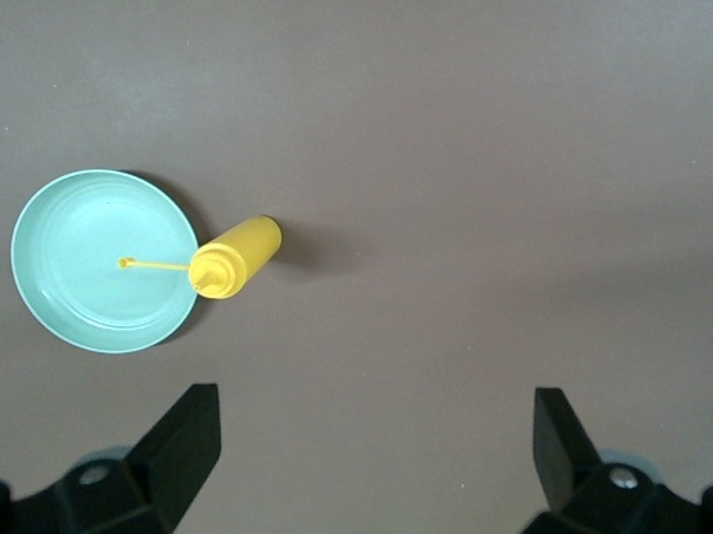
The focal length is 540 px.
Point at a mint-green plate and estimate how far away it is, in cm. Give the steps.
Location: (90, 218)
Endpoints: (101, 351), (106, 171)
Apparent size = √((106 − 101)² + (351 − 171)²) = 180 px
Actual size ≈ 19.5 cm
Depth = focal length × actual size ÷ apparent size = 540 × 19.5 ÷ 180 = 58.5 cm
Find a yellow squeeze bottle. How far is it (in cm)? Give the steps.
Location: (229, 260)
Endpoints: (216, 237), (253, 274)
Apparent size = √((253 − 216)² + (274 − 237)²) = 52 px
Actual size ≈ 4.3 cm
Depth = focal length × actual size ÷ apparent size = 540 × 4.3 ÷ 52 = 44.7 cm
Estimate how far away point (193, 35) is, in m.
0.55
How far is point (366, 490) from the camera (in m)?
0.62
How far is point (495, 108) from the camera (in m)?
0.56
